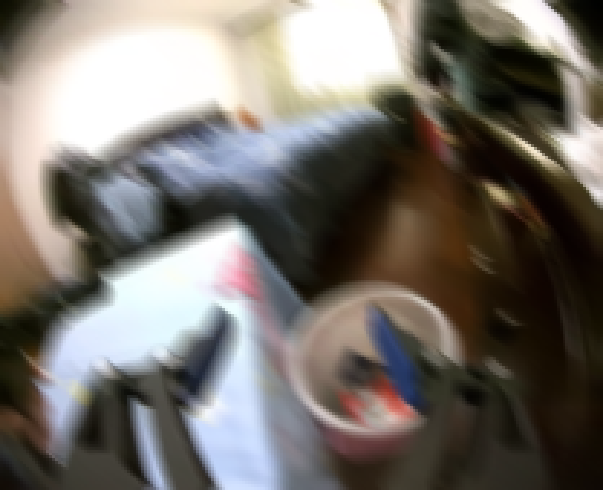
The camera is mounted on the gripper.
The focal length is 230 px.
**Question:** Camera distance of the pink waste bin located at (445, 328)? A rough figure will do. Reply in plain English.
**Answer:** Around 251mm.

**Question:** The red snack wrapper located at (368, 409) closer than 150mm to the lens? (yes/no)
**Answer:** No

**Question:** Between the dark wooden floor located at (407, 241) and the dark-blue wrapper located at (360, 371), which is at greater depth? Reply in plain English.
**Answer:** The dark wooden floor is further.

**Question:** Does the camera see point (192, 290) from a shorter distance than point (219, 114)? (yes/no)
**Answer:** Yes

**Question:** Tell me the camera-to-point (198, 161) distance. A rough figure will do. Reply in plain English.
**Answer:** About 954mm from the camera.

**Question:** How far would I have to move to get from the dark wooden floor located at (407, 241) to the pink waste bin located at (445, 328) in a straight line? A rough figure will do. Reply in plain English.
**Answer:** About 908mm.

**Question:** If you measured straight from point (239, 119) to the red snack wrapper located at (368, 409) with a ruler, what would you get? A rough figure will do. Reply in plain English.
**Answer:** They're about 3585mm apart.

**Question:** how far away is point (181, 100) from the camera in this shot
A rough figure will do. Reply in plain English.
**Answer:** It's roughly 2141mm from the lens.

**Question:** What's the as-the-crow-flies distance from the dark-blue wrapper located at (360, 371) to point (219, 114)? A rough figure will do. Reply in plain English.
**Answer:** Straight line: 3267mm.

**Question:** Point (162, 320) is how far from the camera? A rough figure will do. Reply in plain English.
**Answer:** The depth is 279mm.

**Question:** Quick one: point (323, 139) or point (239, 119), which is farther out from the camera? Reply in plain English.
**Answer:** The more distant is point (239, 119).

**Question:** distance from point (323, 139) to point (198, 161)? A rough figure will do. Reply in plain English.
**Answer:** It comes to 583mm.

